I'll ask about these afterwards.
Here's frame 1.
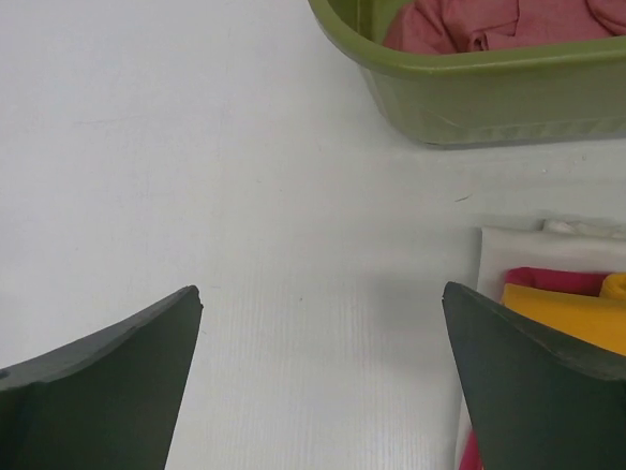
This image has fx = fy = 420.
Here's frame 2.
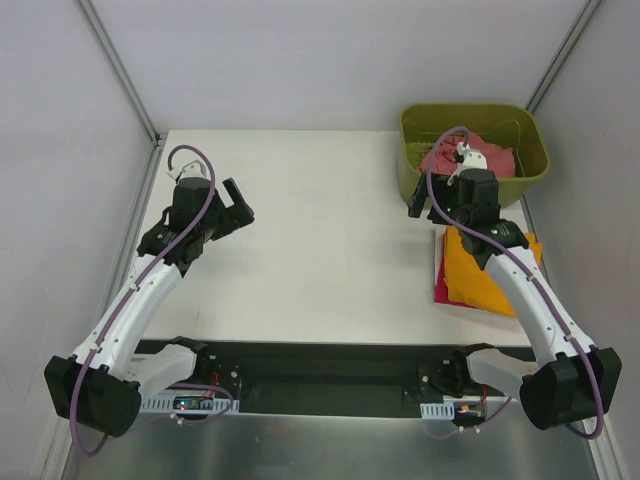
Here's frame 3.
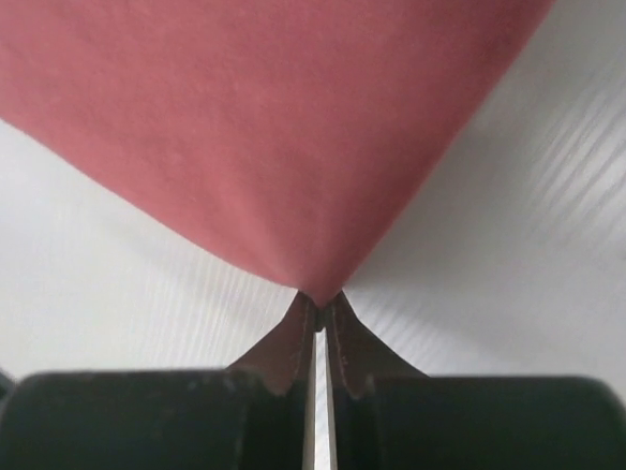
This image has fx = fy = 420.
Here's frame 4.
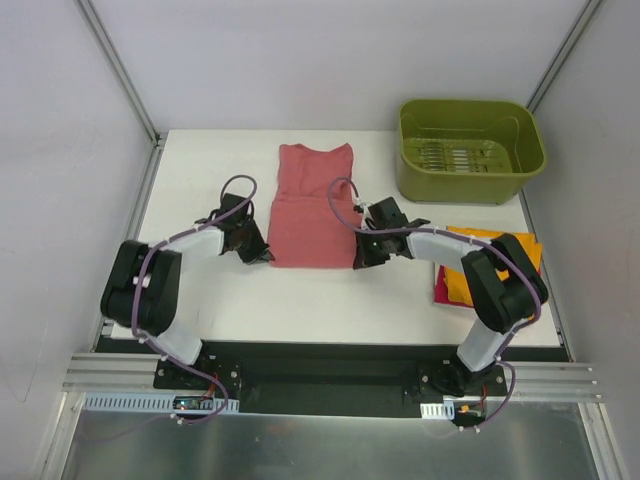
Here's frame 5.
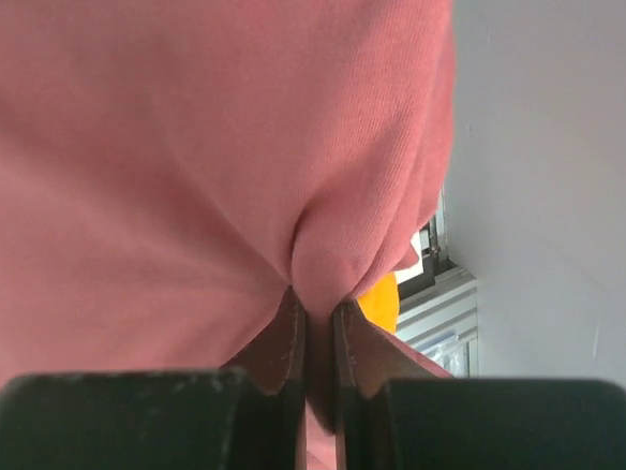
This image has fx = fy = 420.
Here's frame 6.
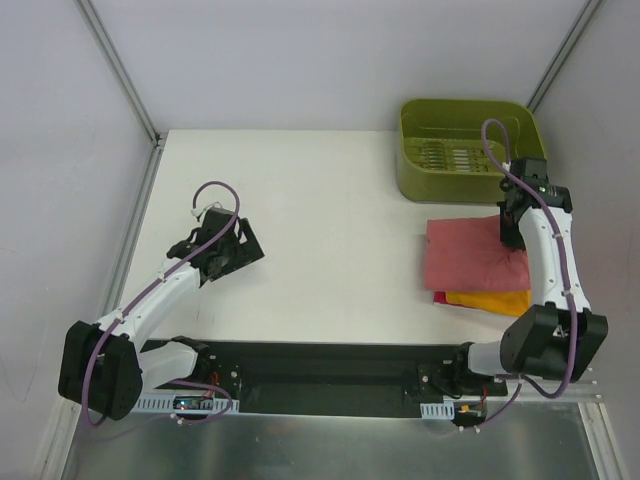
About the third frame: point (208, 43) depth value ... 136 mm
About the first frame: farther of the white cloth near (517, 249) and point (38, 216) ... point (38, 216)
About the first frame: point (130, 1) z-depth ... 480 mm
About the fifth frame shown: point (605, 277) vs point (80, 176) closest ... point (80, 176)
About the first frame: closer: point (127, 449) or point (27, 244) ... point (127, 449)
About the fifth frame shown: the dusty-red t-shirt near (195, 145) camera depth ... 141 mm
